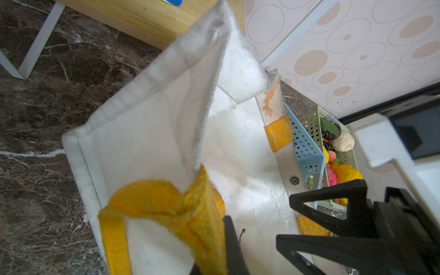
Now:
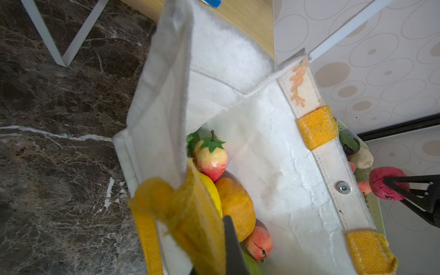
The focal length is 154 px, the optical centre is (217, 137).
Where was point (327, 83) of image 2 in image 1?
[307, 72]
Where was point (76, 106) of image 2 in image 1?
[41, 121]
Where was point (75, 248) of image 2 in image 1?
[55, 268]
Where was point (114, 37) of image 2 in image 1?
[78, 41]
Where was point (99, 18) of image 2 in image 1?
[59, 21]
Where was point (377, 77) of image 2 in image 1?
[353, 62]
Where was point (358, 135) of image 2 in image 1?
[340, 119]
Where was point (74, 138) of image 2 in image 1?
[42, 155]
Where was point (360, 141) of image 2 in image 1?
[341, 125]
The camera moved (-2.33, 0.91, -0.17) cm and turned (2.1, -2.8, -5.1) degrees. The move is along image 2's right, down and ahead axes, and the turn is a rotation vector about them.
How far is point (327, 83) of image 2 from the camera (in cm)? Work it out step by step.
Match in image 1: (307, 72)
Lens distortion: small
Corrected for the turn = (307, 72) rotated by (-2.1, 2.8, 5.1) degrees = (321, 85)
Parallax in x = 321 - 327 = -6 px, too small to triangulate
Estimated depth: about 57.1 cm
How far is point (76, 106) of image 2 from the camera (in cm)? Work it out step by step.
Match in image 1: (41, 121)
Lens distortion: small
Corrected for the turn = (41, 121) rotated by (-2.1, 2.8, 5.1) degrees = (60, 113)
Parallax in x = 60 - 76 = -16 px
Pixels from centre = 60 - 217 = -157 px
Depth = (focal length * move right - pixels from centre * move ahead) / parallax = (154 * (-2.33) - (-157) * (-0.17)) / (-16) = (-358.82 - 26.69) / (-16) = -385.51 / (-16) = 24.1 cm
